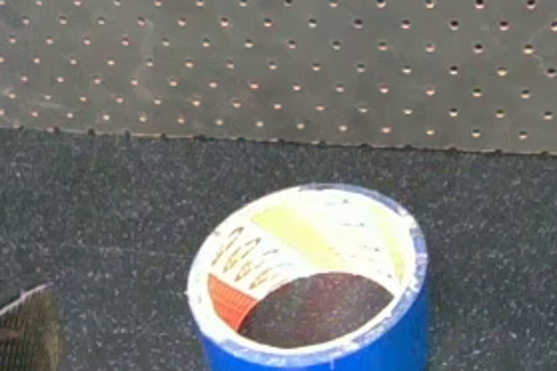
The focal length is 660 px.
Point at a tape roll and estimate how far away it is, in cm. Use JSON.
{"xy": [358, 358], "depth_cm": 21.7}
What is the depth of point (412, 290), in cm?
23.8
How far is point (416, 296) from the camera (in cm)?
23.7
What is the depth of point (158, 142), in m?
0.412
